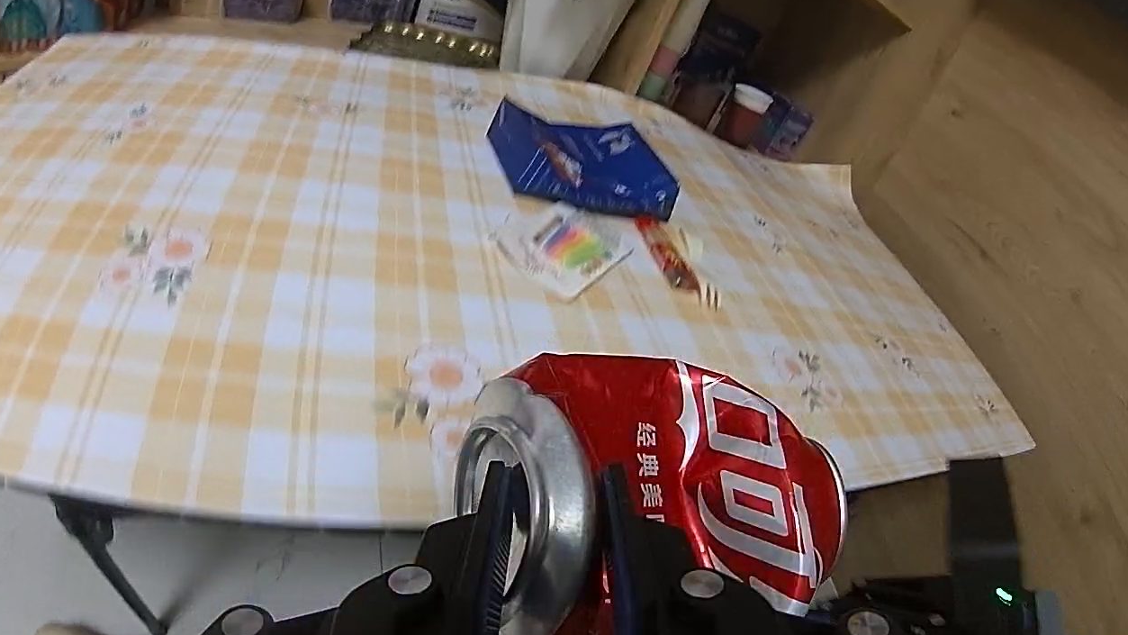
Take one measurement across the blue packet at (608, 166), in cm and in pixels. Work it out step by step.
Actual size: about 16.7 cm
Endpoints: (491, 144), (676, 179)
Size in pixels = sqrt((676 - 491)^2 + (179 - 144)^2) = 188 px
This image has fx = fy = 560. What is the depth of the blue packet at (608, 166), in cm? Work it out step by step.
Depth = focal length * actual size / size in pixels = 560 * 16.7 / 188 = 49.7 cm
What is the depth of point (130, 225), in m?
0.259
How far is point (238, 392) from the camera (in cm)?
22.1
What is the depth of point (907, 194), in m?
0.822
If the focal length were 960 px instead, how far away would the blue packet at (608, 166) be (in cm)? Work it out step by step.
Depth = focal length * actual size / size in pixels = 960 * 16.7 / 188 = 85.3 cm
